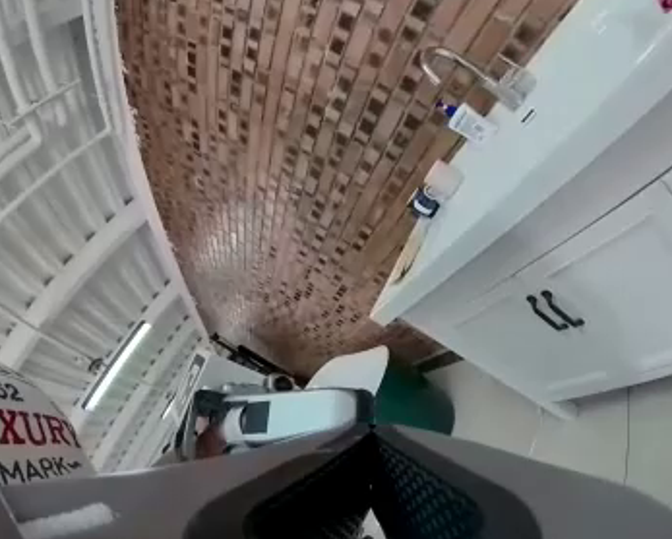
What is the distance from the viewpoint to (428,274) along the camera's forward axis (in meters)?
0.627

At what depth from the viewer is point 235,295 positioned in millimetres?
3347

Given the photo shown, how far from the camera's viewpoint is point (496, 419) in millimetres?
1164

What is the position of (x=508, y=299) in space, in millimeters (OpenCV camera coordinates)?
(392, 67, 592)

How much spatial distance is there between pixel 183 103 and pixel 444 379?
2369 millimetres

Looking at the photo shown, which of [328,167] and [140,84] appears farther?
[140,84]

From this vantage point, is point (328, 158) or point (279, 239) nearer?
point (328, 158)

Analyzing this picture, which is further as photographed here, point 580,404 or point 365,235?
point 365,235

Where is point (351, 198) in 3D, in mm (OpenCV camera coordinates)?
(70, -338, 1376)

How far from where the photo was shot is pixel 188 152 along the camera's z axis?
71.60 inches

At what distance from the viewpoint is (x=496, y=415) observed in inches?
46.39

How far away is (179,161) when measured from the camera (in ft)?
6.422

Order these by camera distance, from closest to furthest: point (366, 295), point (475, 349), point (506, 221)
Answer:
point (506, 221)
point (475, 349)
point (366, 295)

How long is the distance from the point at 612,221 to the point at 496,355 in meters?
0.530

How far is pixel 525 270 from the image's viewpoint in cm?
51.3

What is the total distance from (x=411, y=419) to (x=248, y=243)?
5.538 feet

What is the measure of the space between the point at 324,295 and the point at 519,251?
1.785m

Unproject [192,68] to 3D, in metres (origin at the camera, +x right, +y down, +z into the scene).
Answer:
(-0.753, -1.018, 1.287)

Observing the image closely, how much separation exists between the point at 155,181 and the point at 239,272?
111.5 centimetres

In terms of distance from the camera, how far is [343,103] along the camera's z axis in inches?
40.98

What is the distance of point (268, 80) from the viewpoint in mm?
1128

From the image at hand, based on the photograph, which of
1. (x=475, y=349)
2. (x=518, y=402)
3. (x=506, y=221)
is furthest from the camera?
(x=518, y=402)

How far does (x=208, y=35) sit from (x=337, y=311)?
1.918m
